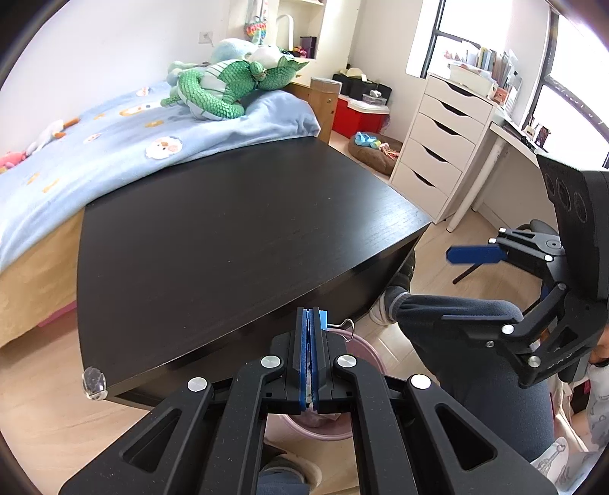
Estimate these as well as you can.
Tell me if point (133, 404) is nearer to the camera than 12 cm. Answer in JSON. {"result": false}
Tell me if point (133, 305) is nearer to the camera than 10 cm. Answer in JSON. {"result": false}
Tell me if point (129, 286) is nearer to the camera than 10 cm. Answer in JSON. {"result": false}
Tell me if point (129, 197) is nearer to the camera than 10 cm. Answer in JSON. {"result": false}
